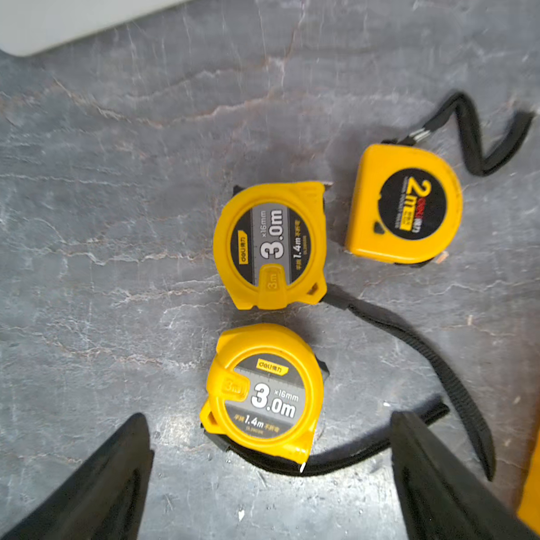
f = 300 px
1. How far should the jaws open to grab the tape measure seen at x=263, y=406 in cm? A rough figure will do. Reply in plain English.
A gripper closing on the tape measure seen at x=263, y=406 needs an opening of about 6 cm.
2. What distance separates the tape measure seen at x=263, y=406 from the camera in cm? A rough figure will do. Reply in plain English.
In camera coordinates, the tape measure seen at x=263, y=406 has a depth of 15 cm.
